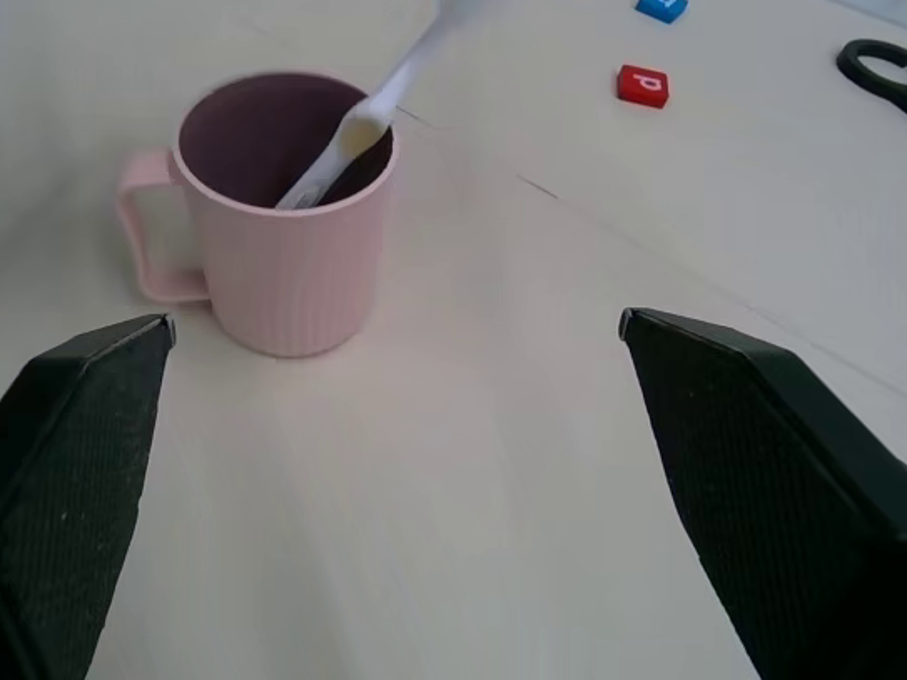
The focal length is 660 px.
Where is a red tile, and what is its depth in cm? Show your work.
Pixel: (645, 86)
Endpoints: (617, 81), (668, 92)
Size in pixels = sqrt((668 - 617)**2 + (92 - 81)**2) = 52 px
Physical size ~ 3.3 cm
Distance from the camera = focal length * physical size / size in pixels = 660 * 3.3 / 52 = 41.9 cm
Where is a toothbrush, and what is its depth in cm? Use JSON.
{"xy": [400, 79], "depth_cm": 23.1}
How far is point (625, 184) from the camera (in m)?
0.382
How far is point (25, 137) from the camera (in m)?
0.372
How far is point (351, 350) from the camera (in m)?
0.297
